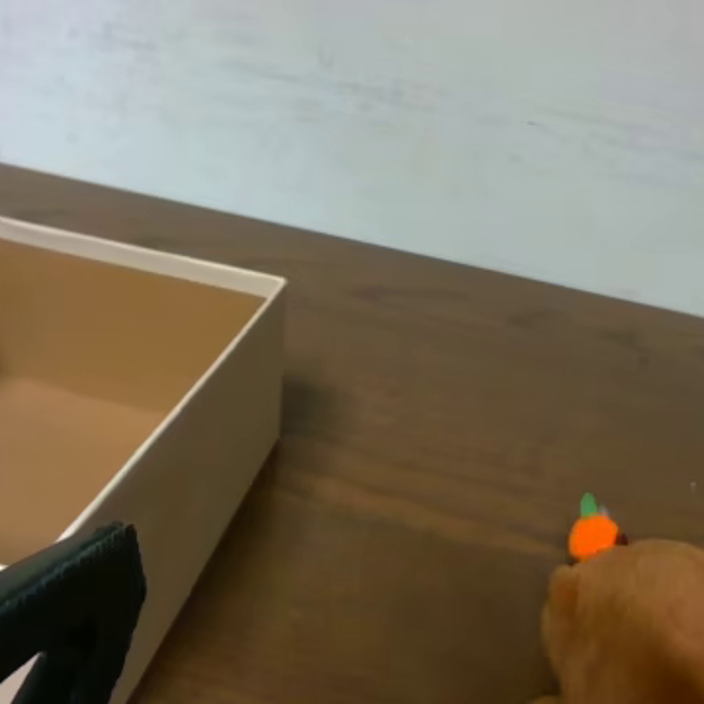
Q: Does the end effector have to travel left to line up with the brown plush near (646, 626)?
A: no
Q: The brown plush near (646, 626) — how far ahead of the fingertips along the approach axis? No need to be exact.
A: around 8 centimeters
